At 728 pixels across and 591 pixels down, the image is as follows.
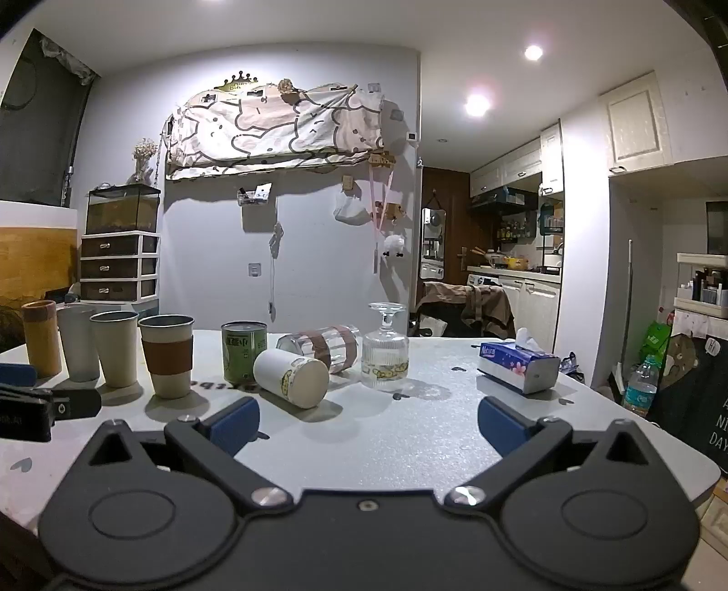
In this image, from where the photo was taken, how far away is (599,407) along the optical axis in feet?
1.35

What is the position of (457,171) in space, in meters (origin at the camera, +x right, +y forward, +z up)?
(0.939, 3.390, 1.593)

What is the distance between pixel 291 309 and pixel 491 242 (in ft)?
9.36

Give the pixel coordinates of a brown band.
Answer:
[326,347]

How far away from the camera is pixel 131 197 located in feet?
3.47

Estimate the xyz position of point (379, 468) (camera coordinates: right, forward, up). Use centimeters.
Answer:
(0.7, 29.7, -14.2)

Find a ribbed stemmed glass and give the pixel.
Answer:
(386, 353)

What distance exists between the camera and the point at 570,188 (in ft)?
5.66

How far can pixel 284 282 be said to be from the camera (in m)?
1.38

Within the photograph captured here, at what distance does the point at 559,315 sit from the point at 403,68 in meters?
1.67

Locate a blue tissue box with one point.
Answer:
(519, 364)

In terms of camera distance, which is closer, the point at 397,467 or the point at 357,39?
the point at 397,467

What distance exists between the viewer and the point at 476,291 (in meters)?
1.42

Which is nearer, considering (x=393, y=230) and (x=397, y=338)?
(x=397, y=338)

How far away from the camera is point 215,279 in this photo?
1340 mm

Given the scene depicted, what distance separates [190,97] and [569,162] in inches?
84.41

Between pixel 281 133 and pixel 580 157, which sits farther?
pixel 580 157

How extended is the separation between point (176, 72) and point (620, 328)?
2677mm

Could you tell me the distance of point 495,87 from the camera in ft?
4.99

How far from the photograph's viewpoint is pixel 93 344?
39.5cm
